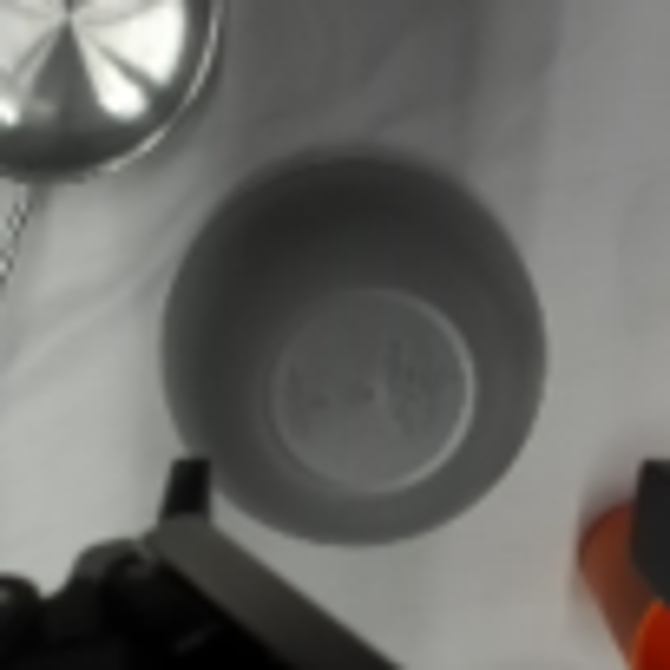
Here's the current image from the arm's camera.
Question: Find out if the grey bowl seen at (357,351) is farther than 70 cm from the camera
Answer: no

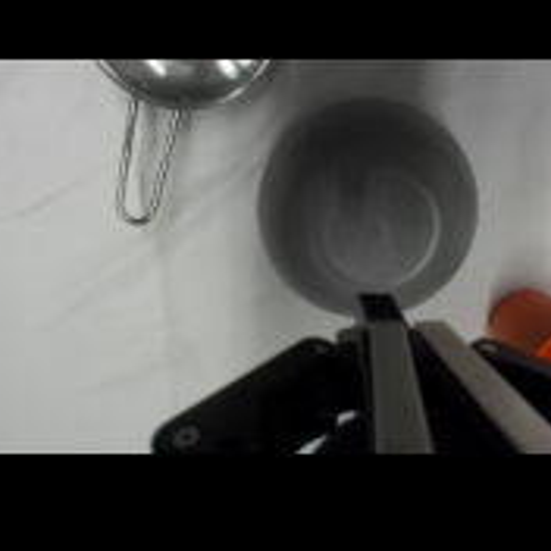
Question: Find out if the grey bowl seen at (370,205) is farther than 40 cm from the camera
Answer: no

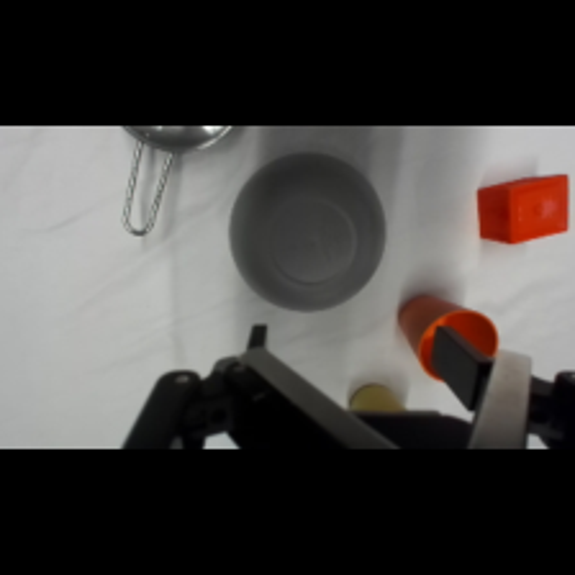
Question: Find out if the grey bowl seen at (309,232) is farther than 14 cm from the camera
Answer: yes

